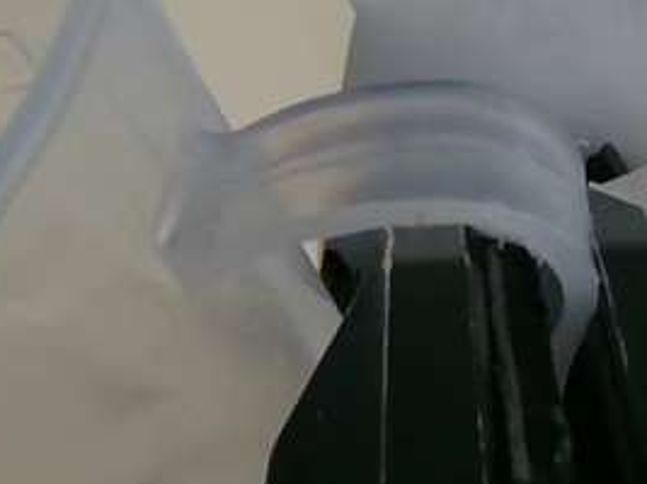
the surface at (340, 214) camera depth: 8 centimetres
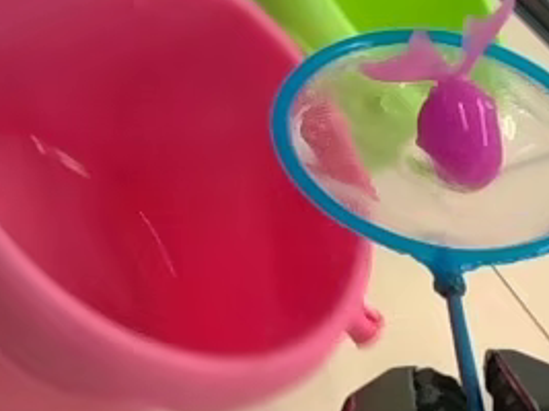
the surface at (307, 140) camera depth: 17 centimetres
